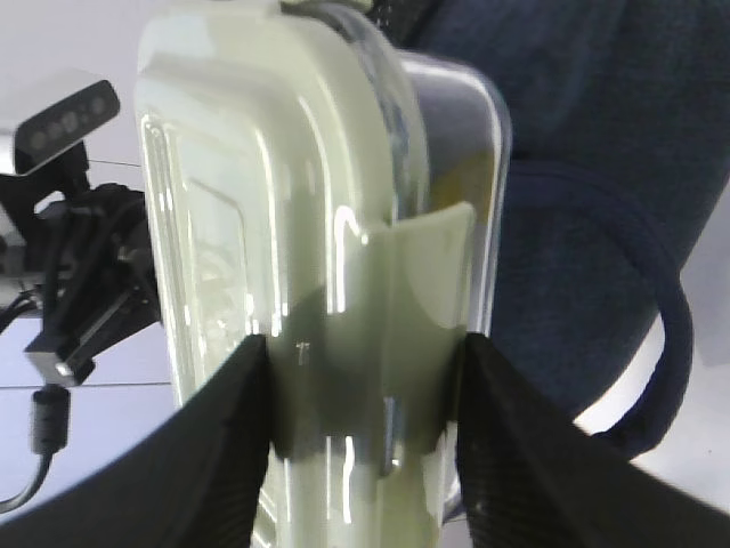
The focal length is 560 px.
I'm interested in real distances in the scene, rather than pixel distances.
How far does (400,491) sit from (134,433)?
1.211 m

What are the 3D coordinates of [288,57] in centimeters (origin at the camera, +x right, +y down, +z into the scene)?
(-1.4, -3.4, 9.6)

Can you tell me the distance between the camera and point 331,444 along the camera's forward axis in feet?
0.343

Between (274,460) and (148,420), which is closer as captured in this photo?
(274,460)

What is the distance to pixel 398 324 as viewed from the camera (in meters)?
0.095

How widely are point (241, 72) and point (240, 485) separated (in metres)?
0.072

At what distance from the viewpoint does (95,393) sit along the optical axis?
1.110 m

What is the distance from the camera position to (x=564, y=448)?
0.076 metres

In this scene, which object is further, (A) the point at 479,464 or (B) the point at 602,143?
(B) the point at 602,143

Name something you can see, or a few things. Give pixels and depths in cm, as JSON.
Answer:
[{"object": "lunch box", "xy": [332, 263], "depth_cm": 9.4}]

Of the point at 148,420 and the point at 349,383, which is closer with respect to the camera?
the point at 349,383

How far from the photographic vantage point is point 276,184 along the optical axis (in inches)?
3.69

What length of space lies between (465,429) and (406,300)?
0.092 ft

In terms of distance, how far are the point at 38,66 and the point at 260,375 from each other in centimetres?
87.7

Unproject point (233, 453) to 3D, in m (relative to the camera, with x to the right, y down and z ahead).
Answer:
(-0.019, 0.029, 0.080)

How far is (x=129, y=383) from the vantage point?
111.7 centimetres

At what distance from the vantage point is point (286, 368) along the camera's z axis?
10.5 centimetres

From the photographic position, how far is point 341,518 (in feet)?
0.356
